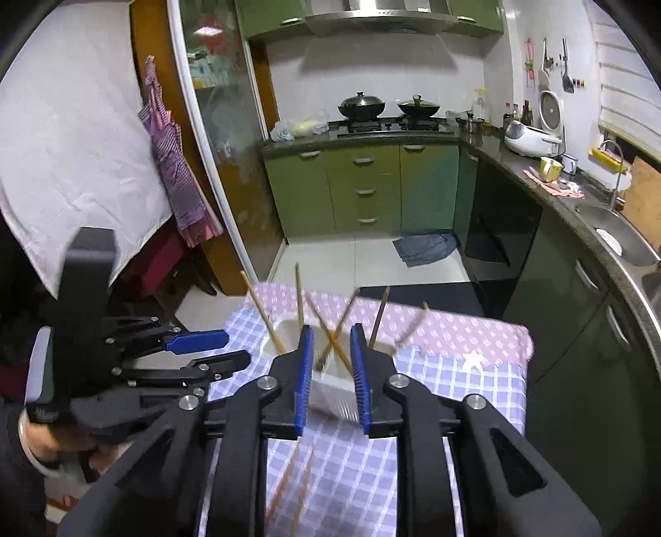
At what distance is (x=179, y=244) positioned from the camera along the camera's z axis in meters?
1.326

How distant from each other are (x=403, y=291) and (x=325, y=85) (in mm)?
1631

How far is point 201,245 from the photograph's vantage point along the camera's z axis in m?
1.390

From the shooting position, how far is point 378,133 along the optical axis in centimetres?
138.9

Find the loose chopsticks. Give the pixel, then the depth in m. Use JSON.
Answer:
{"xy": [303, 487], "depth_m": 0.258}

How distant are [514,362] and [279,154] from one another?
1.613 m

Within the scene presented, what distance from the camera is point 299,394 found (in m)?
0.077

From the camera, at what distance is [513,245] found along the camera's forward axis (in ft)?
2.897

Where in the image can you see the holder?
(331, 393)

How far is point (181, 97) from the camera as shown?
797mm

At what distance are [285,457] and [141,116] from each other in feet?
4.618

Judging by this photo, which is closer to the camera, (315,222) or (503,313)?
(503,313)

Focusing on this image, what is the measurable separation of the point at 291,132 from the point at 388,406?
6.102 feet

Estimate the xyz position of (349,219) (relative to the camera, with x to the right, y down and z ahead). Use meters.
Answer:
(0.152, -0.379, 1.801)

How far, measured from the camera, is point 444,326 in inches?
16.96

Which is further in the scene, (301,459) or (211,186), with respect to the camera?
(211,186)

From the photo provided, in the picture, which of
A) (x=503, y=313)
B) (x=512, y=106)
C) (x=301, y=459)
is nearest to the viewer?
(x=301, y=459)

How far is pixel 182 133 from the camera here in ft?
2.998

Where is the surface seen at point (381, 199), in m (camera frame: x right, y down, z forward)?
(0.365, -0.495, 1.654)
